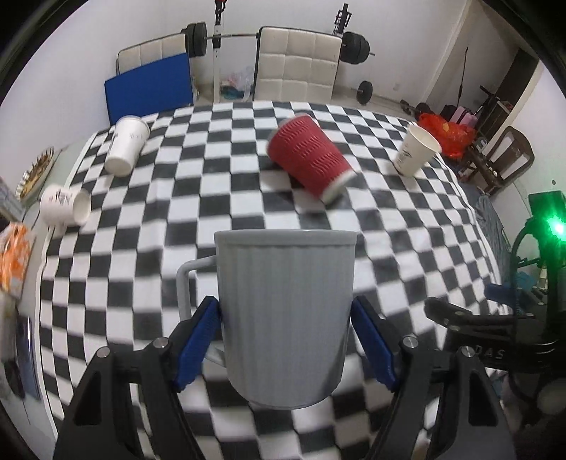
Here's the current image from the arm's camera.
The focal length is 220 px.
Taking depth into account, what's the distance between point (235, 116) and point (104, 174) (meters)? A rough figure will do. That's roughly 0.28 meters.
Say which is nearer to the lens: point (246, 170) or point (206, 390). It looks like point (206, 390) is nearer.
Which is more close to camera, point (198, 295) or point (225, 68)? That would be point (198, 295).
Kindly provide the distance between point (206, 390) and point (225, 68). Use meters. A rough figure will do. Close to 2.25 meters.
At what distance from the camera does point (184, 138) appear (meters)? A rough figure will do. The camera is 0.34 meters from point (184, 138).
